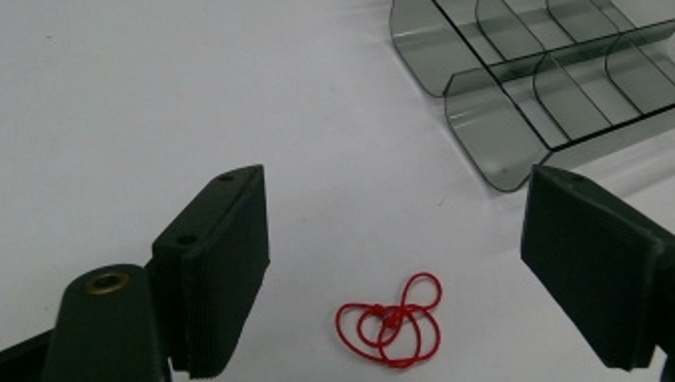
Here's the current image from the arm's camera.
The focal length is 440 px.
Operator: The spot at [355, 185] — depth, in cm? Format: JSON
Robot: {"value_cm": 19.6}
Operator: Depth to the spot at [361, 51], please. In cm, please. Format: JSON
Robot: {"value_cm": 24.1}
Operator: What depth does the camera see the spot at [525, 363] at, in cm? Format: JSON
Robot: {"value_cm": 16.4}
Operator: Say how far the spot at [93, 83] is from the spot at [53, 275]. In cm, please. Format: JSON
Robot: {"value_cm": 9.3}
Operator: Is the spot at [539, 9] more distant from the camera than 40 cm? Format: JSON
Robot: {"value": false}
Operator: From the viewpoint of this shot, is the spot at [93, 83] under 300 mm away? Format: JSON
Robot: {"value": true}
